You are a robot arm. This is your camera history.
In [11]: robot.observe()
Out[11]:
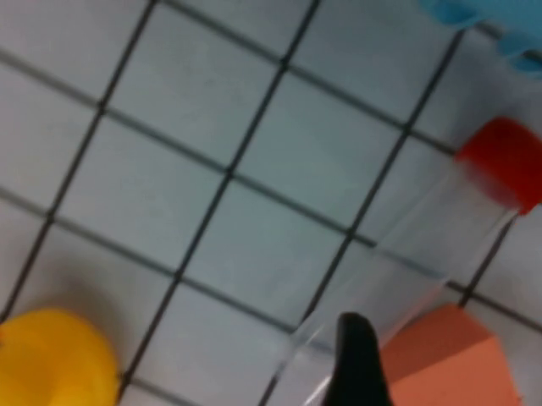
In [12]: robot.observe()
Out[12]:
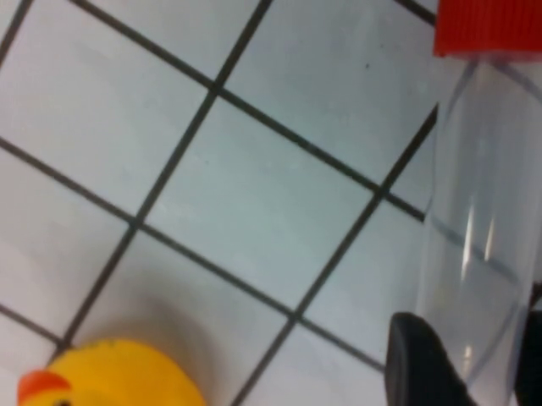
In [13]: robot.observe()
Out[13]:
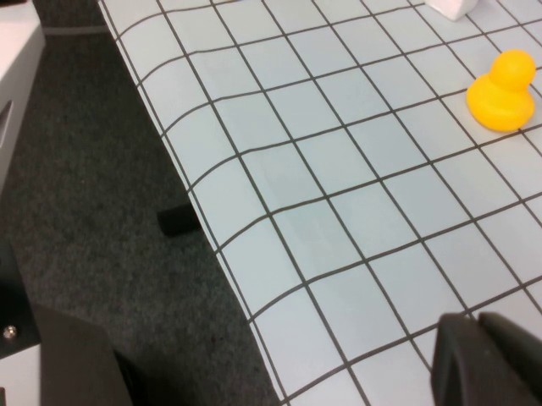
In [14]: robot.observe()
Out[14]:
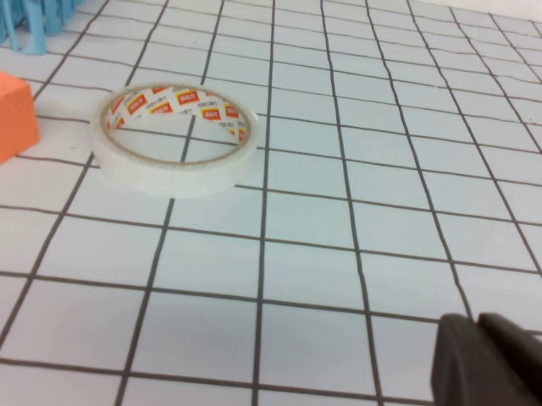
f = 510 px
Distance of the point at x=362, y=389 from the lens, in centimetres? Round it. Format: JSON {"answer_cm": 23}
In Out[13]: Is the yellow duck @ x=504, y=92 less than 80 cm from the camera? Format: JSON {"answer": true}
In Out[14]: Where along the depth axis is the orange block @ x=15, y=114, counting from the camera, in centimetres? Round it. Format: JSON {"answer_cm": 29}
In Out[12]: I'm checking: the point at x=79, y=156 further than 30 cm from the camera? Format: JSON {"answer": false}
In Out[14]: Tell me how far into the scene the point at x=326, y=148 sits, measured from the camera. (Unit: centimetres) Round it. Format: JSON {"answer_cm": 37}
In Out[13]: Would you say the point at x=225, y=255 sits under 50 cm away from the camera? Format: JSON {"answer": true}
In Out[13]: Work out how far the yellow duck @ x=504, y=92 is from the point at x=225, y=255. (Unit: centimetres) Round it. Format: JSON {"answer_cm": 22}
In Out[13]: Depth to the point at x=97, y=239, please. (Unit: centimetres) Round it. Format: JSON {"answer_cm": 102}
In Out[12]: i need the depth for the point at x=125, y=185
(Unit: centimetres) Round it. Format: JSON {"answer_cm": 14}
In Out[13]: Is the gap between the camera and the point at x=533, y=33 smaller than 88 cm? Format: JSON {"answer": true}
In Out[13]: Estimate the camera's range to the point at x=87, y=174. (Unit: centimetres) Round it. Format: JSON {"answer_cm": 109}
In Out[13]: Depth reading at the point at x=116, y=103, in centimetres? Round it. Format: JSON {"answer_cm": 120}
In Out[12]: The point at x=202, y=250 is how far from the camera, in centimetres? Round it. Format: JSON {"answer_cm": 14}
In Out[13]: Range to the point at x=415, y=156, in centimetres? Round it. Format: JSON {"answer_cm": 35}
